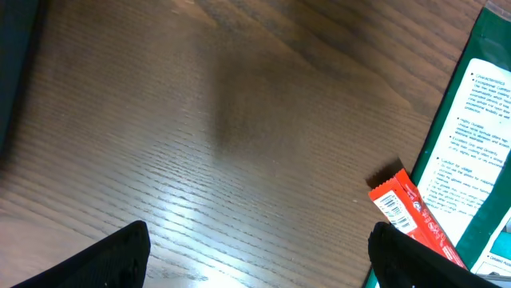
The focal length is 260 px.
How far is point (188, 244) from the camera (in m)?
0.202
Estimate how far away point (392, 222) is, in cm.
19.1
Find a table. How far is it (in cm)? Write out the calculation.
Pixel: (184, 216)
Edge pixels: (13, 144), (422, 144)
Size in pixels = 422 - 13 = 409 px
Real size: about 30.8 cm
Depth = focal length * real size / size in pixels = 260 * 30.8 / 409 = 19.6 cm
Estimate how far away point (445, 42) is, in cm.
19.5
